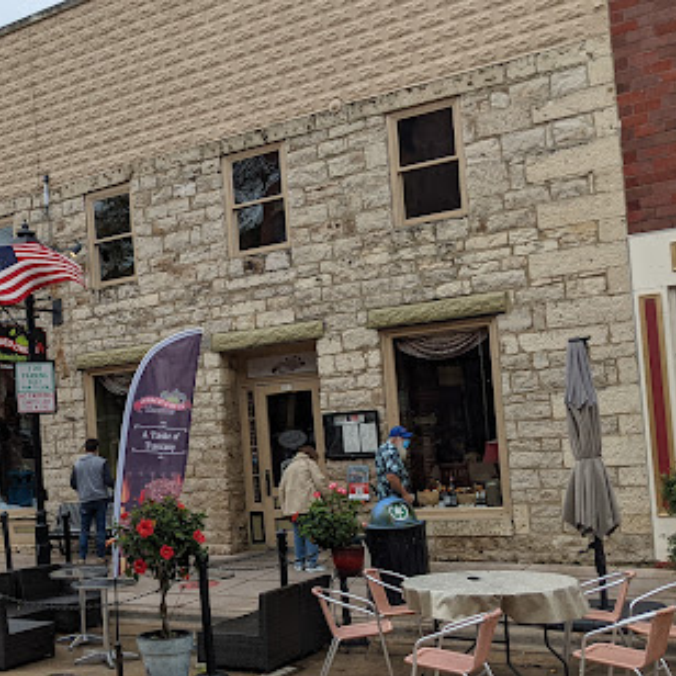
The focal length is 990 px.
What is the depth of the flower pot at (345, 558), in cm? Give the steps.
Endpoints: (331, 558), (364, 558)
Actual size ~ 30.0 cm
Size in pixels = 364 - 331 = 33 px
Depth = focal length * actual size / size in pixels = 990 * 30.0 / 33 = 900.0 cm
